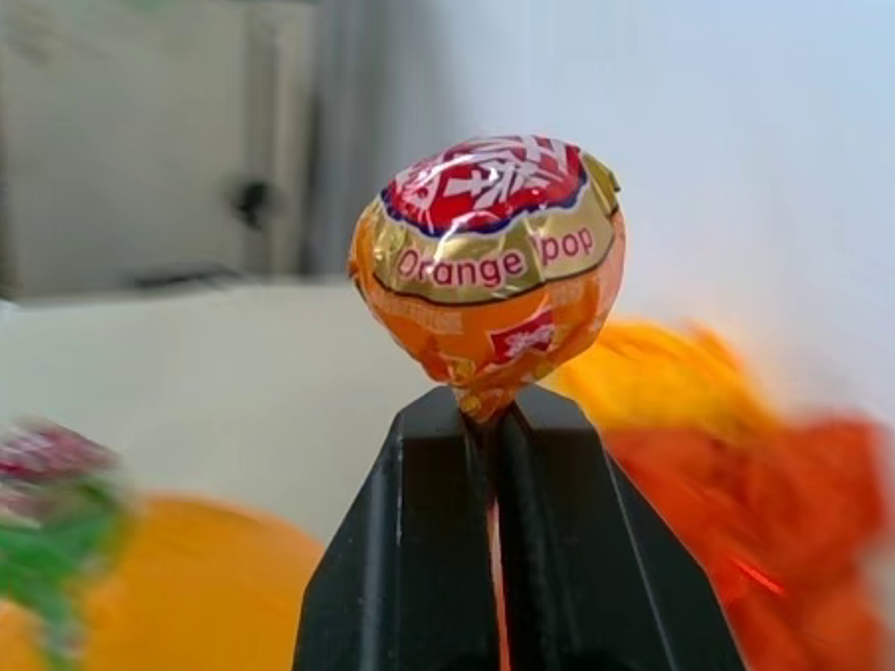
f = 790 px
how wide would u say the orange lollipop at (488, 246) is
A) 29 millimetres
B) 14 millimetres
A
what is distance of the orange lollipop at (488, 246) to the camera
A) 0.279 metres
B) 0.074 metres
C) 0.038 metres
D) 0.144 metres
B
